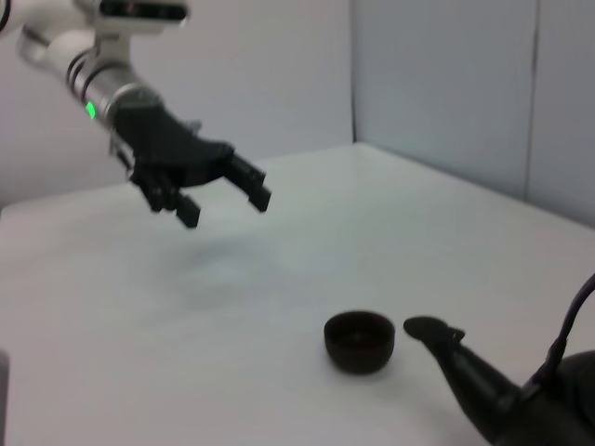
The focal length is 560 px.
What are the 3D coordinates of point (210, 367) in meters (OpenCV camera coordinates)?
(-0.069, 0.106, 0.419)

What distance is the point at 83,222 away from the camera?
0.719 meters

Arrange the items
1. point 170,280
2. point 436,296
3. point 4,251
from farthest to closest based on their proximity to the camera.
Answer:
point 4,251
point 170,280
point 436,296

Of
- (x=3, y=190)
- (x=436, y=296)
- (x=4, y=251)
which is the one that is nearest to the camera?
(x=436, y=296)

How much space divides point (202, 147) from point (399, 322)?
0.741 feet

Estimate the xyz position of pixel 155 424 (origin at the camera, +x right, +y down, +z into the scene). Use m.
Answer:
(-0.095, 0.129, 0.366)

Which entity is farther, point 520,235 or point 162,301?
point 520,235

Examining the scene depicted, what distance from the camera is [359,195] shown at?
0.759m

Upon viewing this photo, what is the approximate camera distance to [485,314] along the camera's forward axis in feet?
1.536

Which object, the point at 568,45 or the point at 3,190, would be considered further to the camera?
the point at 3,190

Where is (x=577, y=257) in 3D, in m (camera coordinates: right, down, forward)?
(0.267, 0.033, 0.553)

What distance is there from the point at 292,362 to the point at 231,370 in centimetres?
4.5

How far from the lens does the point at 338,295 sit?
0.508 m

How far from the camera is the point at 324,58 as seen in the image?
948 millimetres

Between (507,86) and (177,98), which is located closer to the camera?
(507,86)

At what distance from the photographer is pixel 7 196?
2.657 feet

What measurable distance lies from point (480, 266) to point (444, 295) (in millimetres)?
72

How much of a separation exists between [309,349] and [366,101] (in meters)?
0.630

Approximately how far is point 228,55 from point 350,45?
8.59 inches

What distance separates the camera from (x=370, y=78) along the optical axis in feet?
3.096

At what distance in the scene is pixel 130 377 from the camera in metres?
0.413

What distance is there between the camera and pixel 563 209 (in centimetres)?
66.3

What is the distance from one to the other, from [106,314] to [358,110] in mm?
633
